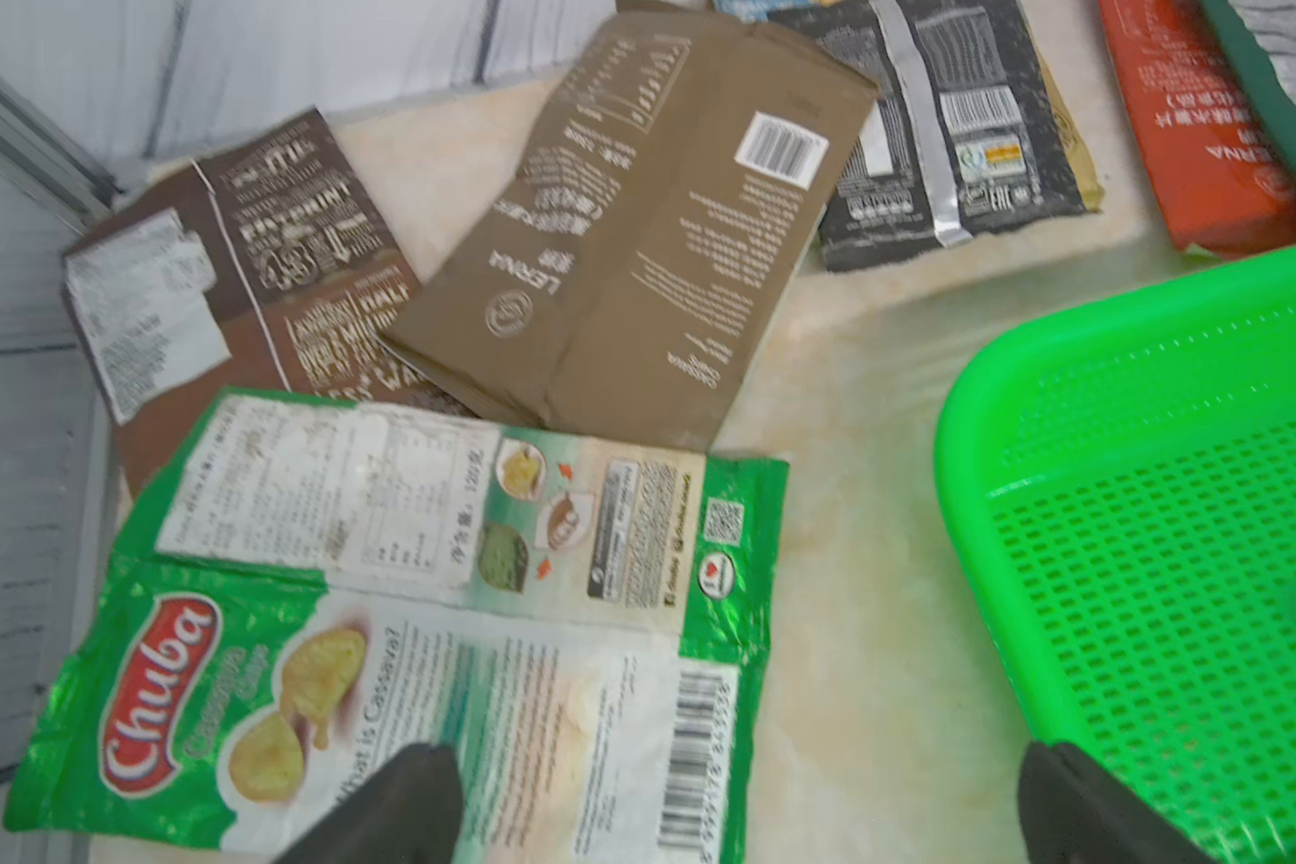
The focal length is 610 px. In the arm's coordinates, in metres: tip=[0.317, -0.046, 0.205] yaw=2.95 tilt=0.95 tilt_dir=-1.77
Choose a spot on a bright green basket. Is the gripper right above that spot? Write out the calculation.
Bright green basket: pixel (1290, 553)
Going straight down, the gripper lands at: (717, 749)
Gap right in the picture ≈ 0.274 m
Gap up in the picture ≈ 0.075 m
Picture right, in the arm's axes = (cos(yaw), sin(yaw)) = (cos(2.95), sin(2.95)) = (-0.982, 0.190)
Picture up, in the arm's axes = (-sin(yaw), cos(yaw)) = (-0.190, -0.982)
Move = gap right × picture right + gap up × picture up = 0.274 × (-0.982, 0.190) + 0.075 × (-0.190, -0.982) = (-0.283, -0.022) m
New position = tip + move = (0.317, -0.046) + (-0.283, -0.022) = (0.034, -0.068) m
Distance to move = √((-0.283)² + (-0.022)²) = 0.284 m
Lined up (within 0.02 m)? 0.284 ≥ 0.02, so no
